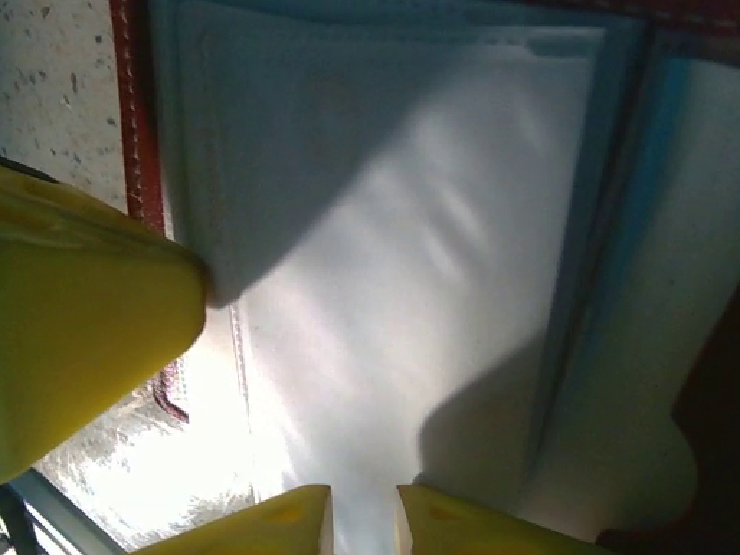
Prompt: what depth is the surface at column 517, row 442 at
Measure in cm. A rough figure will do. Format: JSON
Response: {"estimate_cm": 9}

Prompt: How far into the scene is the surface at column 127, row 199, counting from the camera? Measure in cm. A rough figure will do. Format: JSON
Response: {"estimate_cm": 12}

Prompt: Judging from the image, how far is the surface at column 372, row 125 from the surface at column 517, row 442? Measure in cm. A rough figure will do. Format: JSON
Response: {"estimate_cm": 5}

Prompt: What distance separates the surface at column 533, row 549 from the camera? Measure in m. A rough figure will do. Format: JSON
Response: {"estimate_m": 0.07}

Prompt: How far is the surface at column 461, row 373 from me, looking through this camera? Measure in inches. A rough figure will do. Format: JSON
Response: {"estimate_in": 3}

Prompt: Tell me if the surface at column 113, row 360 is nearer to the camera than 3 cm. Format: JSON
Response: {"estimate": false}

